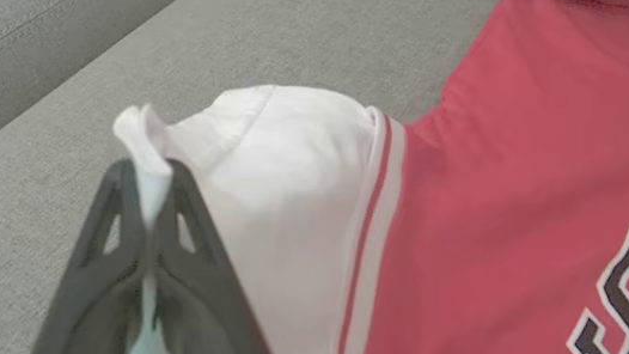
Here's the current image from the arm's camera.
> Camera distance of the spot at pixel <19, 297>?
The z-distance from the camera to the spot at pixel <19, 297> is 206 mm.
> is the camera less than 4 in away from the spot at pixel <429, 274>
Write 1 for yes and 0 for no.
0
